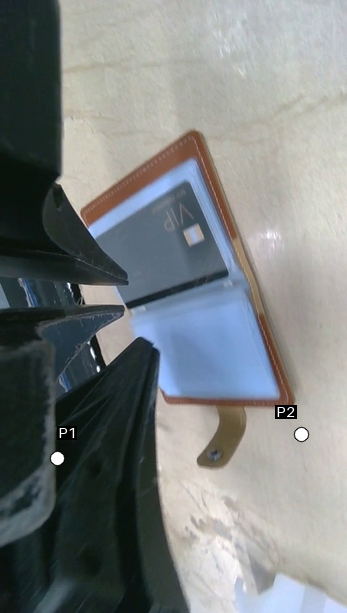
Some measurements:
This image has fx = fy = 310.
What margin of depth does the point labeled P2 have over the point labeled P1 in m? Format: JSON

{"answer_m": 0.058}

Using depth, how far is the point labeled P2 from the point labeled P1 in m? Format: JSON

{"answer_m": 0.143}

